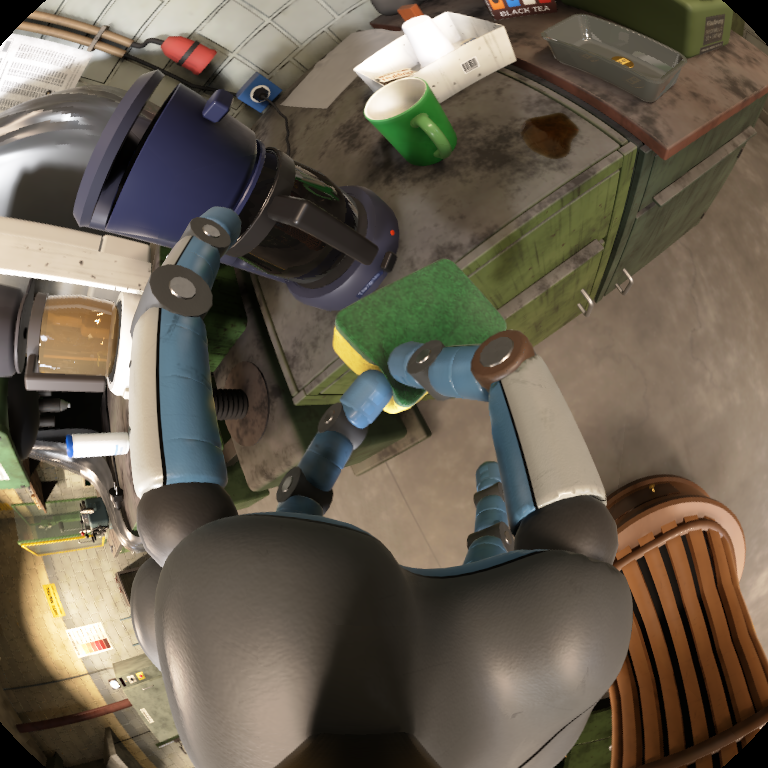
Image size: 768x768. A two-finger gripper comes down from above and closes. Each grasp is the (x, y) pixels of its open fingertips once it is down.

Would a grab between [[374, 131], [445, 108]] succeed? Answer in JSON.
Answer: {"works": true}

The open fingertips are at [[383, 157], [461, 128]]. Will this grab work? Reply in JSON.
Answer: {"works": false, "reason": "off_balance"}

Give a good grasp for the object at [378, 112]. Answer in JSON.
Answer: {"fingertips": [[374, 133], [445, 106]]}

